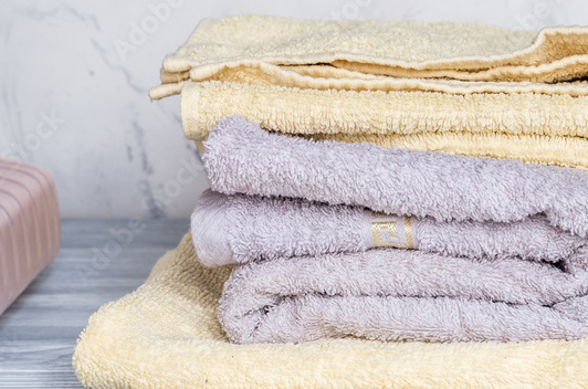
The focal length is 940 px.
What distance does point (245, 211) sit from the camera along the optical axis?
627 mm

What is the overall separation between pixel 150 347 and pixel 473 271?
215 millimetres

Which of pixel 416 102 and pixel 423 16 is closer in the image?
pixel 416 102

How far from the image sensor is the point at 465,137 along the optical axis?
2.09ft

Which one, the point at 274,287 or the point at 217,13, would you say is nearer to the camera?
the point at 274,287

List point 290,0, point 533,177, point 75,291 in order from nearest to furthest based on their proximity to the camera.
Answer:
point 533,177 < point 75,291 < point 290,0

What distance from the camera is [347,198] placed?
605 millimetres

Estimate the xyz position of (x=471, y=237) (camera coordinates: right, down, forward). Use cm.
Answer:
(11, 3, 61)

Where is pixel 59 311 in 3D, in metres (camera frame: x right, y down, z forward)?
(-0.22, 0.11, 0.85)

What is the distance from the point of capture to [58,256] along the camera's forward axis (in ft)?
3.27

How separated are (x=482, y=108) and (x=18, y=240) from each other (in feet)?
1.46

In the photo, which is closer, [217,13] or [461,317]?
[461,317]

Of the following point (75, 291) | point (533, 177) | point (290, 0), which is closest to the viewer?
point (533, 177)

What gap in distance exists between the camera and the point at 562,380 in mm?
581

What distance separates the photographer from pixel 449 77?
654mm

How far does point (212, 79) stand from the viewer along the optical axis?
65 centimetres

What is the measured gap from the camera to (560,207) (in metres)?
0.59

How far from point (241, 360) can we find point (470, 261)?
6.4 inches

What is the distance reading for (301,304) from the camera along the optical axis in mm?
636

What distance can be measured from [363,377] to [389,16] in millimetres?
581

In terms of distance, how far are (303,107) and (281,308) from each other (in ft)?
0.45

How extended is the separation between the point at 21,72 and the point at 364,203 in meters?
0.63

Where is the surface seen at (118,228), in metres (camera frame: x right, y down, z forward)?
(-0.21, 0.04, 1.10)
